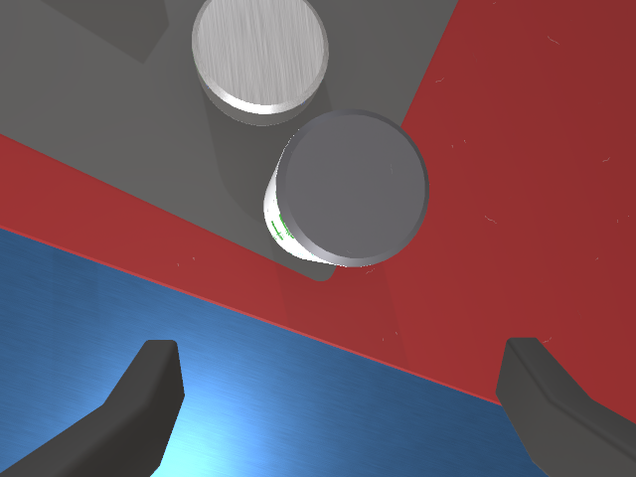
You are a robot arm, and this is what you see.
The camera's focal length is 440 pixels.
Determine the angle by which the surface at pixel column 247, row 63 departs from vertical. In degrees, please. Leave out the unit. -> 90
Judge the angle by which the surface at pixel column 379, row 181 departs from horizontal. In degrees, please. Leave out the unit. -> 0
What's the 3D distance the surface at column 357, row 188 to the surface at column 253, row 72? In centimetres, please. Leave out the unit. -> 12
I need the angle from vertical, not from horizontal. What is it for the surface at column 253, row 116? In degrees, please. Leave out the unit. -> 1
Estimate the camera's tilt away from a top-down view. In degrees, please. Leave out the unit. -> 10
